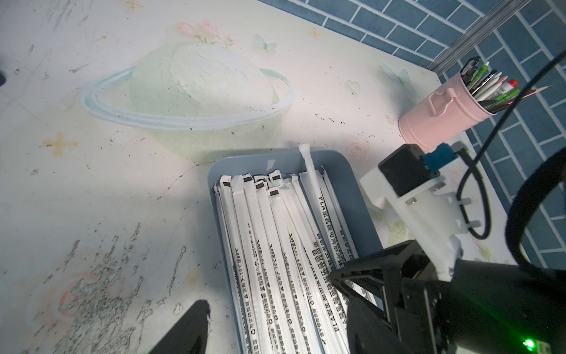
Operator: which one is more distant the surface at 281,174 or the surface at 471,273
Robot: surface at 281,174
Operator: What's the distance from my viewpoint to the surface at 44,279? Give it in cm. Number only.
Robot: 15.5
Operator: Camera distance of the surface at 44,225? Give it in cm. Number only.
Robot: 16.5
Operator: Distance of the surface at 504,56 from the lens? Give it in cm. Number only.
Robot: 50.4
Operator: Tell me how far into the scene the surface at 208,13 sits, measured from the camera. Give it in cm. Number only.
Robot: 32.3
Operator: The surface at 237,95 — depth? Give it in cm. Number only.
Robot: 28.6
